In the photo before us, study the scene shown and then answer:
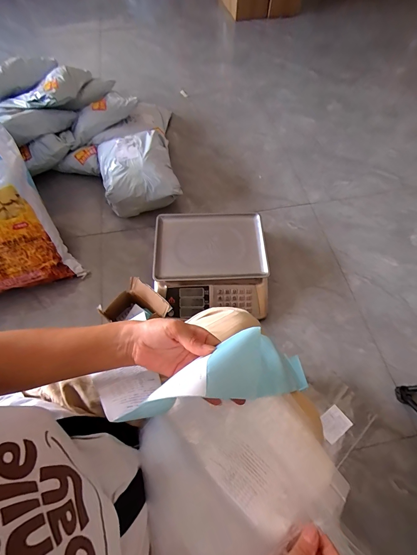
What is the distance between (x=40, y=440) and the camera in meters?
0.257

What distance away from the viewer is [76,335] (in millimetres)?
354

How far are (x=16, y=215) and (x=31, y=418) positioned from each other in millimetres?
724

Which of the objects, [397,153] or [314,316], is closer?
[314,316]

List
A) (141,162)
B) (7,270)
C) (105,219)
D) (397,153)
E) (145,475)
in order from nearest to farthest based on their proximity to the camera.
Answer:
(145,475) < (7,270) < (141,162) < (105,219) < (397,153)

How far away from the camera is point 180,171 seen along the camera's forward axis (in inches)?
42.81

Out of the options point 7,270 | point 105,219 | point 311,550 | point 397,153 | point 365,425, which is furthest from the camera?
point 397,153

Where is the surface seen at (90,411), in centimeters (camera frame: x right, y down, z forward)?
(-16.7, 19.0, 39.6)

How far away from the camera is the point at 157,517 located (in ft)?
1.141

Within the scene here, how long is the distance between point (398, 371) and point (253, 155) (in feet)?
2.977

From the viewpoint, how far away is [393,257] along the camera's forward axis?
0.942 m

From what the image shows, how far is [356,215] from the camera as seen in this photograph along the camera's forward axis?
3.374 feet

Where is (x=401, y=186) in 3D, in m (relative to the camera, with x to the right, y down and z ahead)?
(0.744, -0.352, 1.079)

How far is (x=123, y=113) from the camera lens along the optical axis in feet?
3.423

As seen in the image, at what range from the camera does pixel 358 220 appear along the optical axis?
3.337 ft

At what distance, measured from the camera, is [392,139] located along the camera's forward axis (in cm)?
118.3

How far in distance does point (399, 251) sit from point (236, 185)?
0.625 metres

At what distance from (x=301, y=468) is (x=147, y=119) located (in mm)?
1184

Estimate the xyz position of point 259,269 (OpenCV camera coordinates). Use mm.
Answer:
(147, -23, 808)

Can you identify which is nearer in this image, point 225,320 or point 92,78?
point 225,320

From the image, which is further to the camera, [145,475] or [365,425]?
[365,425]

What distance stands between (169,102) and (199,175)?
436 millimetres

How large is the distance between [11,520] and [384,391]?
2.728 ft
